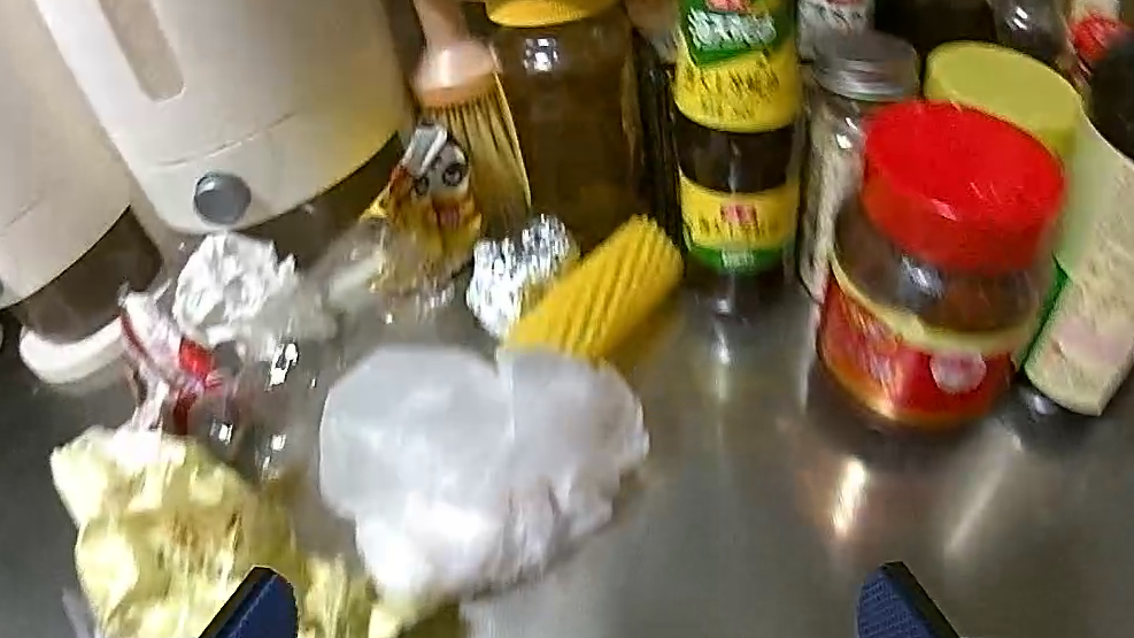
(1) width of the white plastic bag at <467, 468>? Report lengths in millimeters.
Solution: 103
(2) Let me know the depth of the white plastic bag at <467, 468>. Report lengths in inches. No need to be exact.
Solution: 9
